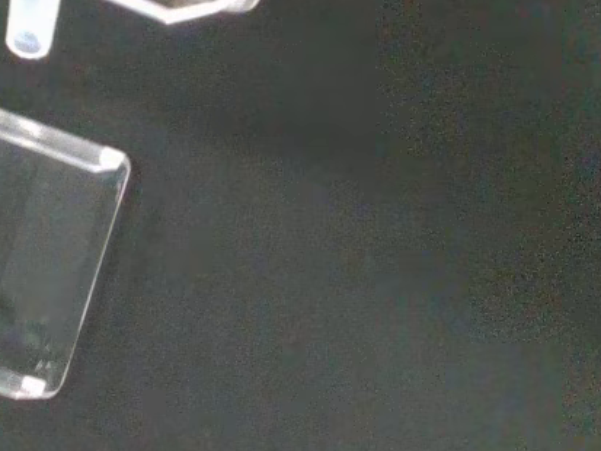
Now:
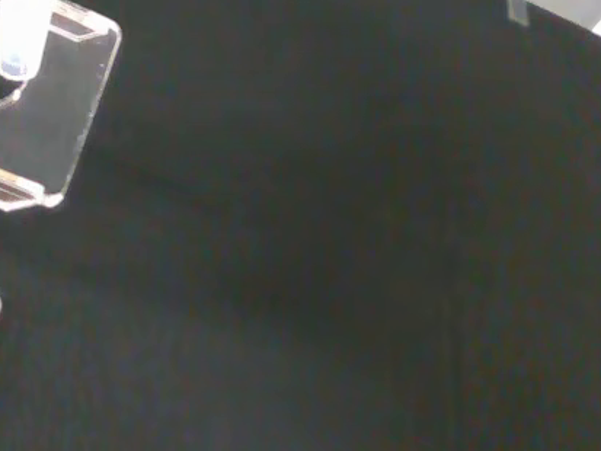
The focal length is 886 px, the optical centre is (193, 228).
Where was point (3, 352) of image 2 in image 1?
[135, 228]
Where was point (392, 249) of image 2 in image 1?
out of view
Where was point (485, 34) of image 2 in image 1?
out of view
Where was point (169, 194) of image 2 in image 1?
[328, 27]
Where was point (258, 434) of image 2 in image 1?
[450, 329]
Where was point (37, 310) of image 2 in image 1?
[173, 176]
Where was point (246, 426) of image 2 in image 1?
[435, 320]
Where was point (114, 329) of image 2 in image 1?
[267, 199]
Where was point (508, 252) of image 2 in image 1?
out of view
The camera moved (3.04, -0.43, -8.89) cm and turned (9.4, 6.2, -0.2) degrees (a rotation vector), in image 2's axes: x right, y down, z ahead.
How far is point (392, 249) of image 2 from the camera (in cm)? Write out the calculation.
Match in image 1: out of view, so can't triangulate
Depth by eye ~ 54.5 cm
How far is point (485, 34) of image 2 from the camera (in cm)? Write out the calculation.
Match in image 1: out of view, so can't triangulate
Depth by eye ~ 73.6 cm
